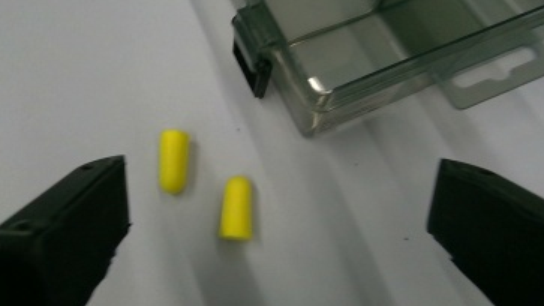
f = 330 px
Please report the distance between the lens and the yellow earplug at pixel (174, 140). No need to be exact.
13cm.
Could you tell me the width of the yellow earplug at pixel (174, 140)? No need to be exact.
1cm.
